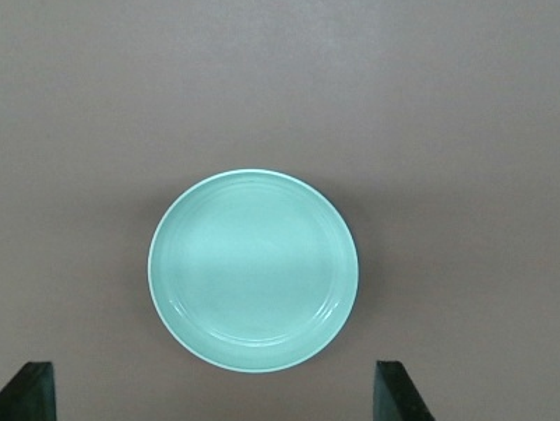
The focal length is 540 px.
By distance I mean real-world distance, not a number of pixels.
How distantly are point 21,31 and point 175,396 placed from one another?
390 millimetres

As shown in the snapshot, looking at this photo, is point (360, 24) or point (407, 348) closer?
point (360, 24)

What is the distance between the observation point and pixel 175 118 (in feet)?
1.653

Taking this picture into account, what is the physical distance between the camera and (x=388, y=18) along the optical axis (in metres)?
0.485

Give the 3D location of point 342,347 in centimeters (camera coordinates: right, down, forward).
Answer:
(6.1, 13.4, 55.1)

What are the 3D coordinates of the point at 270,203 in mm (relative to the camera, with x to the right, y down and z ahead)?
(-10, -7, 515)

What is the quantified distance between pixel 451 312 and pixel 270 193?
0.695 feet

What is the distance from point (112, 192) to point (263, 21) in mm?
217

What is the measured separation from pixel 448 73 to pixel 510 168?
106 mm

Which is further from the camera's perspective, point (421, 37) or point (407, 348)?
point (407, 348)

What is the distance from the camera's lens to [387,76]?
1.627 feet

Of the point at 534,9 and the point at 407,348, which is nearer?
the point at 534,9

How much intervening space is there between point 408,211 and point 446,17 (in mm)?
181

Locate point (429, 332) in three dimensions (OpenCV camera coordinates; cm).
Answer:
(14.5, 11.8, 54.7)

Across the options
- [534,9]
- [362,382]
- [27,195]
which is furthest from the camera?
[362,382]

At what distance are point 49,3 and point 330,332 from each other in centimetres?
40.7

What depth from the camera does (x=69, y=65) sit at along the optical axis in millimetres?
493

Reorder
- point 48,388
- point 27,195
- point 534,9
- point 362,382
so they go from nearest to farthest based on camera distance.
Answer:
point 48,388 → point 534,9 → point 27,195 → point 362,382

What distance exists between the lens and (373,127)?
50.6 centimetres

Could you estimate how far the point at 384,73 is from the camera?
0.495 metres

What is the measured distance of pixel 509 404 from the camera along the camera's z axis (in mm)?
562

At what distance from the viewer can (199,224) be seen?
0.519 metres

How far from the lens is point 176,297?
52.8 cm
